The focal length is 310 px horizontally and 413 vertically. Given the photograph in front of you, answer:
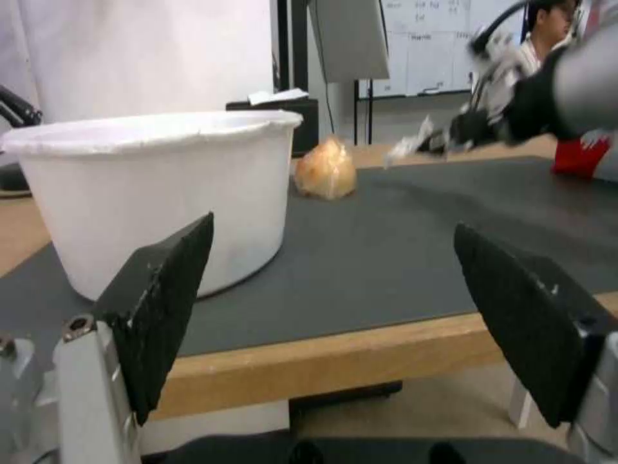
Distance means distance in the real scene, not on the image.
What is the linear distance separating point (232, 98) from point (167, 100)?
155 mm

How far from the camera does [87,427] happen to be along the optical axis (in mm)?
59

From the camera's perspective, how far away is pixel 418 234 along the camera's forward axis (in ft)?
1.147

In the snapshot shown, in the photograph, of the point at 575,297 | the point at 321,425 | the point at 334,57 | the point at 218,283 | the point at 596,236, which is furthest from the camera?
the point at 334,57

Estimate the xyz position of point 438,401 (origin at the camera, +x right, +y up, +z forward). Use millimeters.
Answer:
(504, -485, 1201)

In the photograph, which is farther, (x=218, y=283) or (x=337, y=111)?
(x=337, y=111)

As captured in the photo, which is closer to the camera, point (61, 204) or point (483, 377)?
point (61, 204)

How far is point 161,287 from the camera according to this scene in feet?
0.313

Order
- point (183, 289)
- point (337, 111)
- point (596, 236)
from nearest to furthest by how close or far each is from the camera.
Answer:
1. point (183, 289)
2. point (596, 236)
3. point (337, 111)

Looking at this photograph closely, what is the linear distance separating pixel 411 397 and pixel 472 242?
1.248m

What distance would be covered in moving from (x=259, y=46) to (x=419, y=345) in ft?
2.305

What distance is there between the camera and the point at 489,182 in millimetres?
509

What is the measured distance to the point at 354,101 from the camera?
2894 mm

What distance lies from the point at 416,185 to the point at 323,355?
13.96 inches

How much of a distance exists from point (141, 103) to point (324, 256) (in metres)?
0.652

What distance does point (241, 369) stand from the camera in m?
0.210

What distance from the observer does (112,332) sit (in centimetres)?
8.0

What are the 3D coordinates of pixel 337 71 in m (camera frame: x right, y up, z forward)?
(0.185, 0.762, 1.963)

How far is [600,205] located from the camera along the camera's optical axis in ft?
1.363

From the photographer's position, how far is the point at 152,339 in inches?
3.59

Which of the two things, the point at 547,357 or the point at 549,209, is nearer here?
the point at 547,357

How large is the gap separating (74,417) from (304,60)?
3.084 feet

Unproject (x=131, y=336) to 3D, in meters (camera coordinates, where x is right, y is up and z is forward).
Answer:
(-0.046, -0.020, 0.081)
